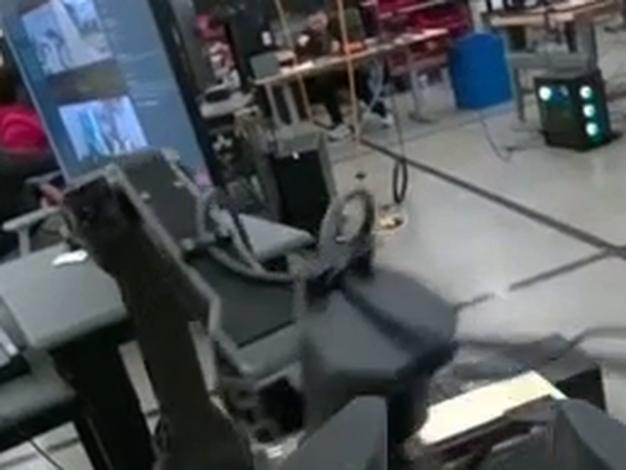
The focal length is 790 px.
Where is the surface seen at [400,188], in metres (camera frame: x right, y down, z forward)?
(0.574, -0.291, 5.088)

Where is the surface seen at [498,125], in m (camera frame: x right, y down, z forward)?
(1.413, -0.825, 5.961)

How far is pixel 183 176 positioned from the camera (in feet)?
1.725

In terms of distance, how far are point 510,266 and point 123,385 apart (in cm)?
266.7

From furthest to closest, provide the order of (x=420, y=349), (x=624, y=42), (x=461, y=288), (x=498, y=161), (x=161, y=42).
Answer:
(x=624, y=42) → (x=498, y=161) → (x=461, y=288) → (x=161, y=42) → (x=420, y=349)

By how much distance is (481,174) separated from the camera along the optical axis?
198.78 inches

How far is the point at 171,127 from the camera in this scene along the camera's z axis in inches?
43.09

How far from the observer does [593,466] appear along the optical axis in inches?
3.28

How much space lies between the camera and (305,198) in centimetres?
457.9

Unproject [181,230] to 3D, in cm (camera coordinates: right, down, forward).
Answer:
(-7.7, -0.2, 48.9)

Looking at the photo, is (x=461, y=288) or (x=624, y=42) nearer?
(x=461, y=288)

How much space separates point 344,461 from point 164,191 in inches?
17.54

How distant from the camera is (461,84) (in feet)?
20.051

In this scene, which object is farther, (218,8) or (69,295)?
(218,8)

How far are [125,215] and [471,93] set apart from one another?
584.4 centimetres

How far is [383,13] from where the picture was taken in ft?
18.814

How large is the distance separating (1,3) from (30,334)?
0.634 m

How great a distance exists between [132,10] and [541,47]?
5.241 m

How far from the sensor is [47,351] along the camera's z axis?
117.2cm

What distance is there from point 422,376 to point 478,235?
3851 mm

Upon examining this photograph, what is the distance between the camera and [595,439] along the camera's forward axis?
3.40 inches

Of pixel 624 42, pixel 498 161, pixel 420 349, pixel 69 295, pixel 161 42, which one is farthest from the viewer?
pixel 624 42

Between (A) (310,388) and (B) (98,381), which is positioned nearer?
(A) (310,388)
